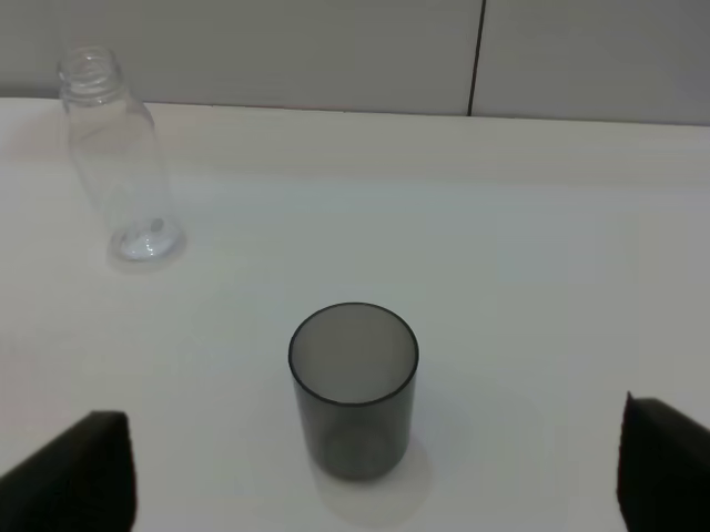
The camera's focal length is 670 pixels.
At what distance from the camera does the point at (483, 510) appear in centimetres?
39.0 cm
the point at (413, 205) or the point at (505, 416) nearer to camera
the point at (505, 416)
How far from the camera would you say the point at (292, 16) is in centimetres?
62.4 cm
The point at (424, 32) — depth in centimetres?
62.6 cm
